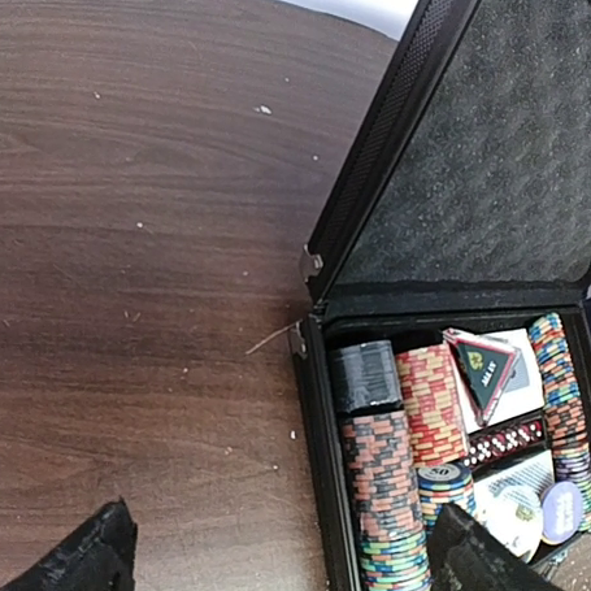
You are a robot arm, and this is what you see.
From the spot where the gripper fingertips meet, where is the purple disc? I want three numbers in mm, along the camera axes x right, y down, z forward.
(209, 94, 161)
